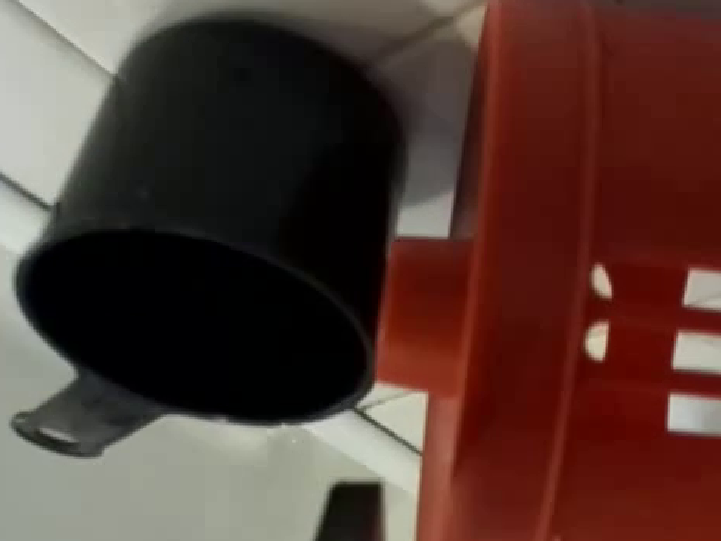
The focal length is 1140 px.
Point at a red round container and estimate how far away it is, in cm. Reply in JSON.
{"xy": [673, 148], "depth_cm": 17.2}
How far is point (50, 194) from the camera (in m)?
0.31
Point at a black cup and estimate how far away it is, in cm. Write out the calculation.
Pixel: (199, 275)
Edge pixels: (183, 414), (235, 19)
Apparent size = sqrt((235 - 183)^2 + (414 - 19)^2) = 398 px
True size: about 9.2 cm
Distance = focal length * true size / apparent size = 1140 * 9.2 / 398 = 26.4 cm
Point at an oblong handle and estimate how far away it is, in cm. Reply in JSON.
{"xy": [95, 414], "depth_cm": 28.7}
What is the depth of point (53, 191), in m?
0.31
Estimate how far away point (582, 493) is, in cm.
17.6
